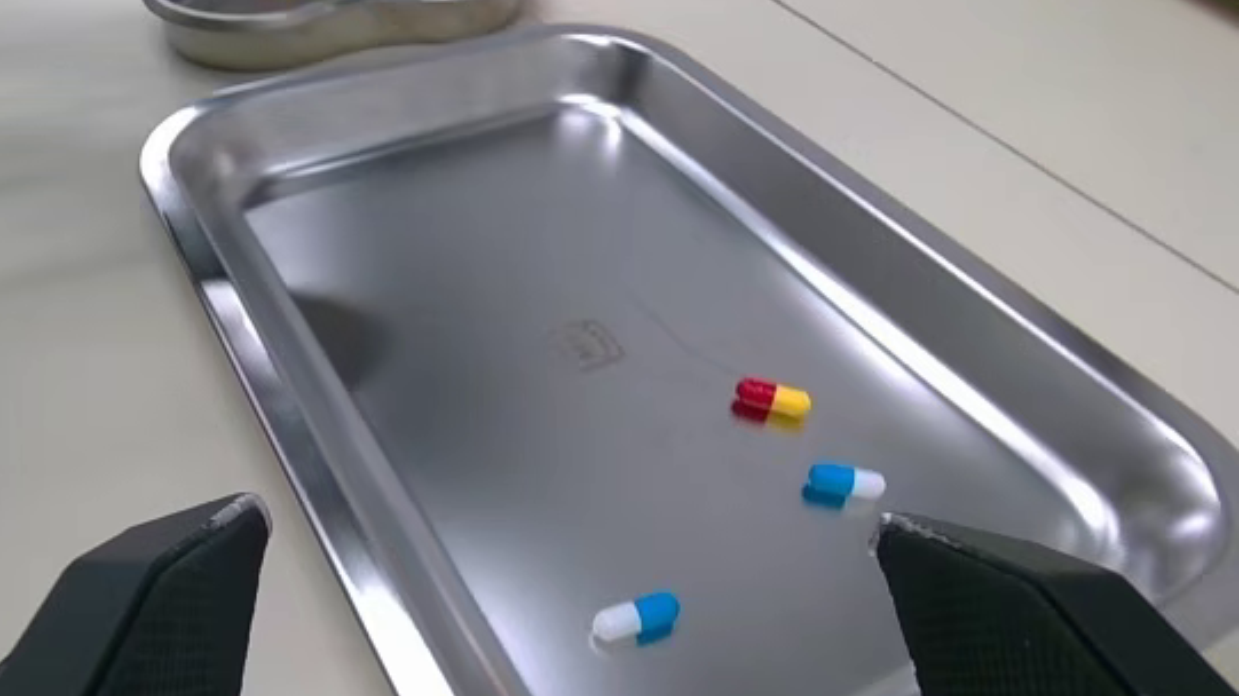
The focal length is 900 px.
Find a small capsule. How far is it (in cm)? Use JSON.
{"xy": [646, 619], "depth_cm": 20.3}
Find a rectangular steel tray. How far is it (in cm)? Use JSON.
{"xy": [493, 269], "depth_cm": 29.3}
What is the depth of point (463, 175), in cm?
32.8
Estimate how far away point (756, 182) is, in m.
0.31
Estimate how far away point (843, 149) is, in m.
0.36
